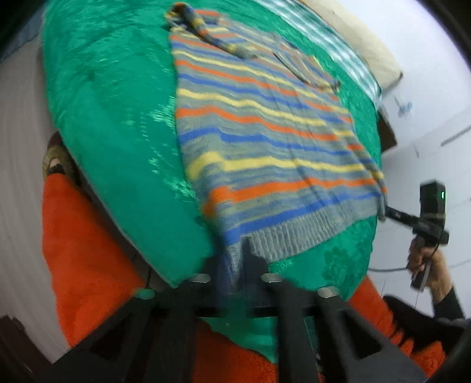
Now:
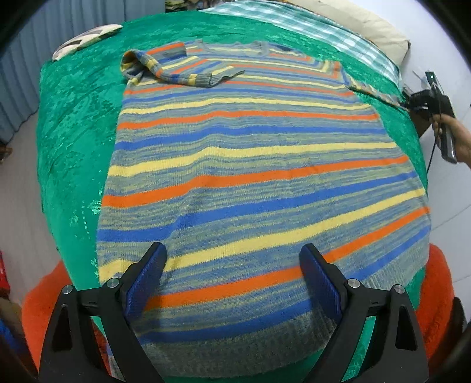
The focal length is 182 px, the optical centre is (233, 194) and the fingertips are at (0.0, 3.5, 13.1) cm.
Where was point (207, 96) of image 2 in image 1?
[243, 65]
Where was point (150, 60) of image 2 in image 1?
[197, 18]
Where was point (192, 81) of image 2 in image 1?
[232, 50]
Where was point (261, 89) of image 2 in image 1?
[278, 73]
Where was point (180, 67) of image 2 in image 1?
[217, 33]
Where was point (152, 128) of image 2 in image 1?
[206, 73]
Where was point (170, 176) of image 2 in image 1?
[227, 111]
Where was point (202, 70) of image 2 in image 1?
[236, 43]
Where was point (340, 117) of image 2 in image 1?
[327, 111]
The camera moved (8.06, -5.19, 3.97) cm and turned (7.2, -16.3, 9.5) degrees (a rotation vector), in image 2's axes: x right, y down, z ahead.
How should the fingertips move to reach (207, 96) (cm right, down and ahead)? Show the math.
Same point in image 1: (243, 65)
Lens distortion: noticeable, but triangulation still works here
Corrected for the turn = (243, 65) rotated by (-7.2, 16.3, -9.5) degrees = (275, 88)
Disparity in x = 275 - 207 = 68 px
Pixels from centre = 275 - 233 = 42 px
Depth = (focal length * move right - pixels from centre * move ahead) / disparity = (182 * 8.06 - 42 * 3.97) / 68 = (1466.92 - 166.74) / 68 = 1300.18 / 68 = 19.1 cm
Right of the camera: about -3.0 cm
Down from the camera: about -11.6 cm
From the fingertips = (right, down, depth) - fingertips = (-3.0, -11.6, 19.1) - (0.0, 3.5, 13.1) = (-3.0, -15.1, 6.0) cm
Between the fingers? no
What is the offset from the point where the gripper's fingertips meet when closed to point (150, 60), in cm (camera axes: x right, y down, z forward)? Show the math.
Same point in image 1: (197, 18)
Lens distortion: noticeable, but triangulation still works here
Corrected for the turn = (197, 18) rotated by (-7.2, 16.3, -9.5) degrees = (227, 65)
Disparity in x = 227 - 150 = 77 px
Pixels from centre = 227 - 233 = -6 px
Depth = (focal length * move right - pixels from centre * move ahead) / disparity = (182 * 8.06 - (-6) * 3.97) / 77 = (1466.92 - (-23.82)) / 77 = 1490.74 / 77 = 19.4 cm
Right of the camera: about -12.3 cm
Down from the camera: about -19.9 cm
From the fingertips = (right, down, depth) - fingertips = (-12.3, -19.9, 19.4) - (0.0, 3.5, 13.1) = (-12.3, -23.4, 6.3) cm
Between the fingers? no
